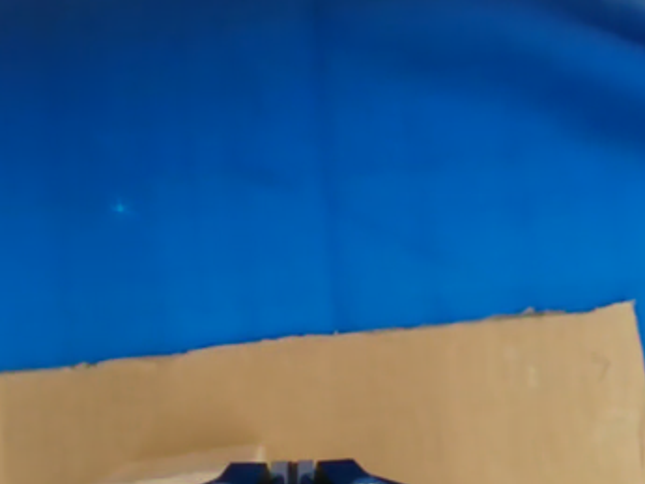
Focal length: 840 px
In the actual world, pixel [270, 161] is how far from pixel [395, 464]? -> around 13.6 cm
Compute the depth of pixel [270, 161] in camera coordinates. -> around 35.9 cm
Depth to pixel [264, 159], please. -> around 35.9 cm
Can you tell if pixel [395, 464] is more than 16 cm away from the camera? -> yep
